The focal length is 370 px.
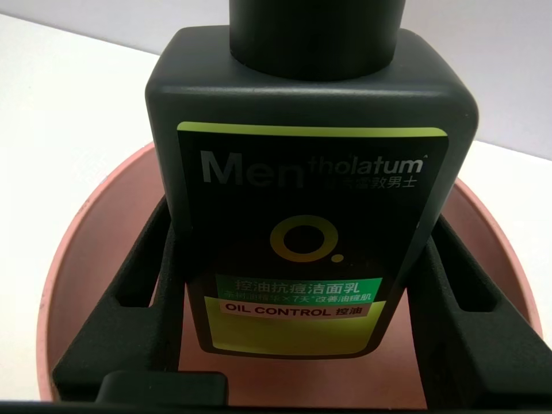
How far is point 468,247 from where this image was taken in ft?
0.454

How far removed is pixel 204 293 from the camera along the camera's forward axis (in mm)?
102

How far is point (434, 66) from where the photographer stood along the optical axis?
2.91 inches

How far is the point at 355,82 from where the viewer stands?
0.221ft

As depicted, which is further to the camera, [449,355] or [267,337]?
[267,337]

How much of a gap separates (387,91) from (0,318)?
212 millimetres

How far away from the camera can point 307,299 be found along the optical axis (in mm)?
101

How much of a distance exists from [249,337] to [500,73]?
202 mm

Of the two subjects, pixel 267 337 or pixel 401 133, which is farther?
pixel 267 337

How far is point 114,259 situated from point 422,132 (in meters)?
0.122

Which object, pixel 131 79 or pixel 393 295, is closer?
pixel 393 295

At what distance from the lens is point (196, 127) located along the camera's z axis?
0.225 feet

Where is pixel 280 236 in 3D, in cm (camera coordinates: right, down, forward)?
(0.1, 0.7, 8.6)

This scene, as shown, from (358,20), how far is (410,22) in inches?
6.76

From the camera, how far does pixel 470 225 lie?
0.140 m

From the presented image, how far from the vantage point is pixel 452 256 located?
0.098m

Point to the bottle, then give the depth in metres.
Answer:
[306,173], 0.074 metres

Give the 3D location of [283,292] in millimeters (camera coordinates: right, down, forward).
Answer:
(2, 23, 99)
